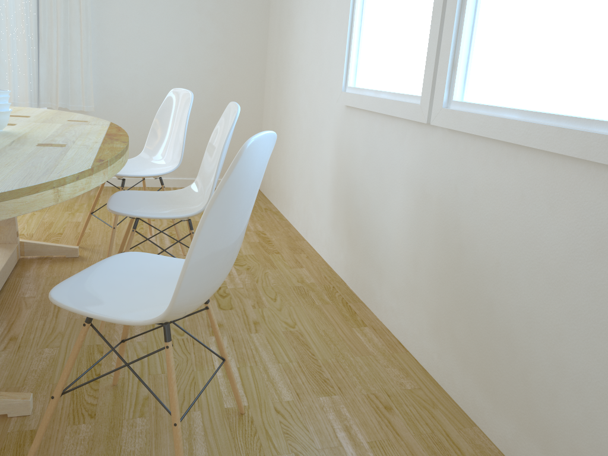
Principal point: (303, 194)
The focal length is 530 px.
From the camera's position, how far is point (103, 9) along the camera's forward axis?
4.00 metres

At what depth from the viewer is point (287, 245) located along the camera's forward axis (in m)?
3.23

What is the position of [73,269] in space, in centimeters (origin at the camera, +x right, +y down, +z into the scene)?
(-114, 37, 260)

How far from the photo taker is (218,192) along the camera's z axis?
1103 mm

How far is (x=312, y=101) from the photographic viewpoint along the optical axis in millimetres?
3270

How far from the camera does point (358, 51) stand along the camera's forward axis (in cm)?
262

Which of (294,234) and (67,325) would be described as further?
(294,234)

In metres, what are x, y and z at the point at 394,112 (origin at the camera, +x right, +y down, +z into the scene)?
(0.37, -0.33, 2.12)

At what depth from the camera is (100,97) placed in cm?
414

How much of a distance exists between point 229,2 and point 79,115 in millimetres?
1975

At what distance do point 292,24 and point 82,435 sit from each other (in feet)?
9.76

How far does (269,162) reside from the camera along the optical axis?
4327 millimetres

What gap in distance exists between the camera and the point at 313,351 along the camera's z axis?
2.03 meters

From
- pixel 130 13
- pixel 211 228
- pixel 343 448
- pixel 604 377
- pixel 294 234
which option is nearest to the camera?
pixel 211 228

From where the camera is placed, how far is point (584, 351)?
127cm

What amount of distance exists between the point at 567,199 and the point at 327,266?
1734 millimetres

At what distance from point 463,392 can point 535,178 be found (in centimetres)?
77

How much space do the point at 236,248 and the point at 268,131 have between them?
311 mm

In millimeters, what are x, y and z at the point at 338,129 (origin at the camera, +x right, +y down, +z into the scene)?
(185, -356, 2849)

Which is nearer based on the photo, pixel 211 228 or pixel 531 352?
pixel 211 228

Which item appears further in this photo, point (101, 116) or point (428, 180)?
point (101, 116)

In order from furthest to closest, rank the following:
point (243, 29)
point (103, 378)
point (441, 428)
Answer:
point (243, 29)
point (103, 378)
point (441, 428)

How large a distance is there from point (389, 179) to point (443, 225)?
18.0 inches
